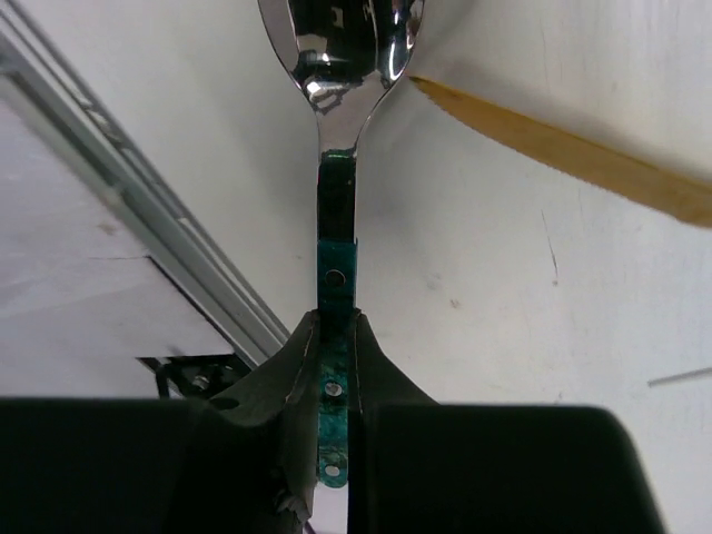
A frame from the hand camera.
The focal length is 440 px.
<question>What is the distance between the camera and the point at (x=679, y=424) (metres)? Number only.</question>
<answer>0.253</answer>
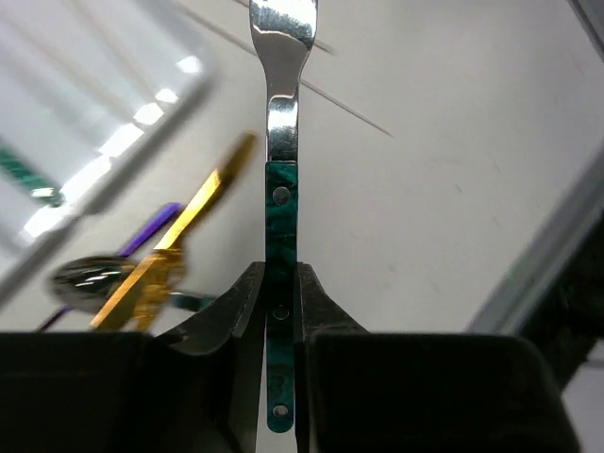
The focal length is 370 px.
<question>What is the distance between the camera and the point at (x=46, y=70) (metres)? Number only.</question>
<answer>0.235</answer>
